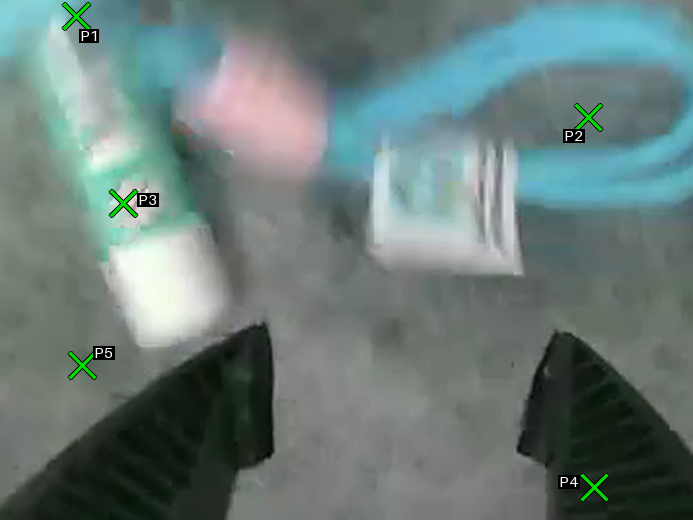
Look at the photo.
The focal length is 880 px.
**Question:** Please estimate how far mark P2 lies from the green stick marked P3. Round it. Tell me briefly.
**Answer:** I get 10 centimeters.

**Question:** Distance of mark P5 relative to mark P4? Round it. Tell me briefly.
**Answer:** Around 13 centimeters, point to point.

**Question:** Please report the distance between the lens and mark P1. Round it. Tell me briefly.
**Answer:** Estimated at 17 centimeters.

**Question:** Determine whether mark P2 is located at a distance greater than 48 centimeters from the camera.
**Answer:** no

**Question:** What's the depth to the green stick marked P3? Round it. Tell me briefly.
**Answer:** About 17 centimeters from the camera.

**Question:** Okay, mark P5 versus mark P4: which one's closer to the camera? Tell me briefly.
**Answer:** Mark P4 is the nearer one.

